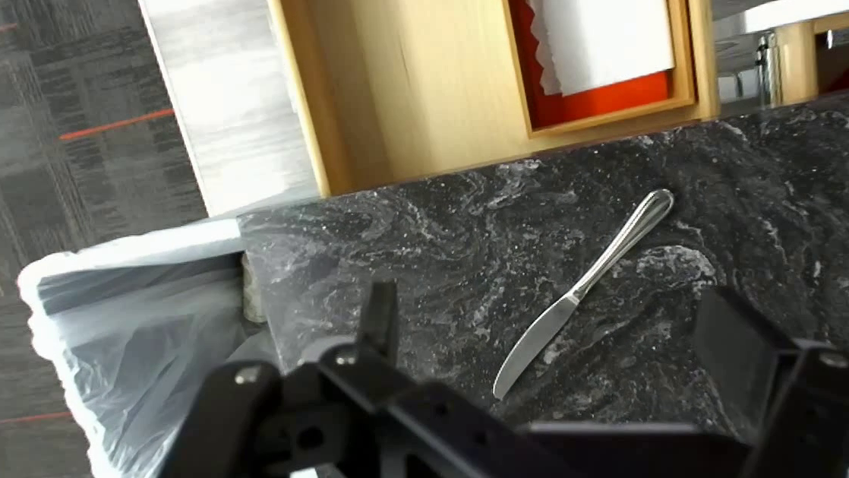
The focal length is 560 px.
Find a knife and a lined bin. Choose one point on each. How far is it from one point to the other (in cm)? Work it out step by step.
Knife: at (541, 334), depth ≈ 48.2 cm
Lined bin: at (146, 354), depth ≈ 88.7 cm
Gap in the image plane ≈ 56.6 cm
Depth gap = 88.7 - 48.2 = 40.5 cm
Distance = sqrt(gap in the image plane^2 + depth gap^2) = sqrt(56.6^2 + 40.5^2) = 69.6 cm
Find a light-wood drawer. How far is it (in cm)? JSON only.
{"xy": [411, 74], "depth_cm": 59.3}
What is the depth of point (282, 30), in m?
0.52
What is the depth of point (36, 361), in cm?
169.5
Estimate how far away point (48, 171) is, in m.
1.50
